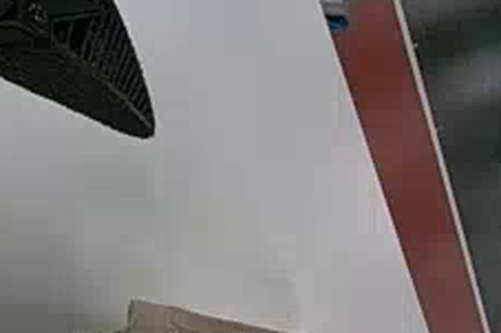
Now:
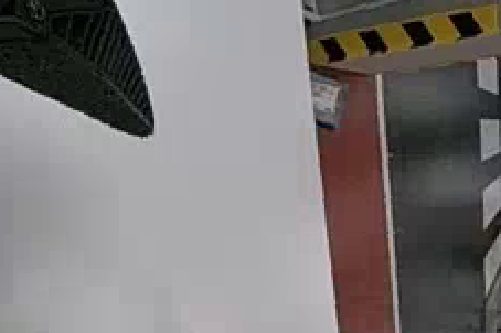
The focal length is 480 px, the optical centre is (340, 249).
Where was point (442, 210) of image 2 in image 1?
[484, 99]
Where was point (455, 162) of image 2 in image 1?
[489, 49]
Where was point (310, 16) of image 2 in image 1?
out of view
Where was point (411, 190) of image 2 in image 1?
[446, 82]
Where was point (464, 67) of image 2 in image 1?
out of view
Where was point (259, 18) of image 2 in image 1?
out of view
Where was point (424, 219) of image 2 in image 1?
[467, 111]
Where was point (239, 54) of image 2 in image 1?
out of view
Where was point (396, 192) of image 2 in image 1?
[430, 86]
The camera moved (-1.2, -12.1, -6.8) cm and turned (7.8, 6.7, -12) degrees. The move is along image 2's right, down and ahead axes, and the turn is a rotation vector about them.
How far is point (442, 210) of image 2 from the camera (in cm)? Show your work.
In image 1: (484, 99)
Lens distortion: small
Without the rotation = (484, 99) rotated by (-7.8, -6.7, 12) degrees = (441, 196)
Parallax in y = 196 - 210 = -14 px
Pixels from centre = 196 - 249 = -53 px
Depth = (focal length * move down - pixels from centre * move ahead) / parallax = (480 * (-12.1) - (-53) * (-6.8)) / (-14) = (-5808 - 360.4) / (-14) = -6168.4 / (-14) = 440.6 cm
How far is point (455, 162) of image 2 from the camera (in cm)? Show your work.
In image 1: (489, 49)
Lens distortion: small
Without the rotation = (489, 49) rotated by (-7.8, -6.7, 12) degrees = (454, 153)
Parallax in y = 153 - 162 = -9 px, too small to triangulate
Depth: about 484.7 cm
